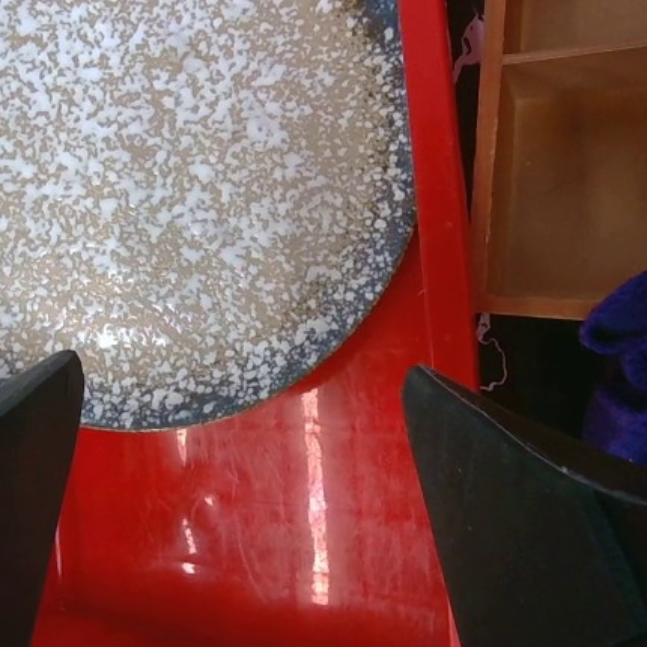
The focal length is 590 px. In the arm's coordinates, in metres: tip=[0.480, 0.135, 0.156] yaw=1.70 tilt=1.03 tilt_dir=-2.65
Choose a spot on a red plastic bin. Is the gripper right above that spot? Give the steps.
Red plastic bin: pixel (259, 533)
Going straight down, the gripper lands at: (391, 360)
Gap right in the picture ≈ -0.071 m
Gap up in the picture ≈ -0.089 m
Picture right, in the arm's axes = (cos(yaw), sin(yaw)) = (cos(1.70), sin(1.70)) = (-0.129, 0.992)
Picture up, in the arm's axes = (-sin(yaw), cos(yaw)) = (-0.992, -0.129)
Move = gap right × picture right + gap up × picture up = -0.071 × (-0.129, 0.992) + (-0.089) × (-0.992, -0.129) = (0.097, -0.059) m
New position = tip + move = (0.480, 0.135) + (0.097, -0.059) = (0.577, 0.076) m
Length of the move = √(0.097² + (-0.059)²) = 0.114 m
Lined up (within 0.02 m)? 0.114 ≥ 0.02, so no
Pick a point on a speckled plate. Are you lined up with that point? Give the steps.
Speckled plate: pixel (149, 172)
Going straight down, the gripper lands at: (391, 360)
Gap right in the picture ≈ -0.094 m
Gap up in the picture ≈ 0.086 m
Picture right, in the arm's axes = (cos(yaw), sin(yaw)) = (cos(1.70), sin(1.70)) = (-0.129, 0.992)
Picture up, in the arm's axes = (-sin(yaw), cos(yaw)) = (-0.992, -0.129)
Move = gap right × picture right + gap up × picture up = -0.094 × (-0.129, 0.992) + 0.086 × (-0.992, -0.129) = (-0.073, -0.104) m
New position = tip + move = (0.480, 0.135) + (-0.073, -0.104) = (0.407, 0.031) m
Length of the move = √((-0.073)² + (-0.104)²) = 0.127 m
Lined up (within 0.02 m)? 0.127 ≥ 0.02, so no
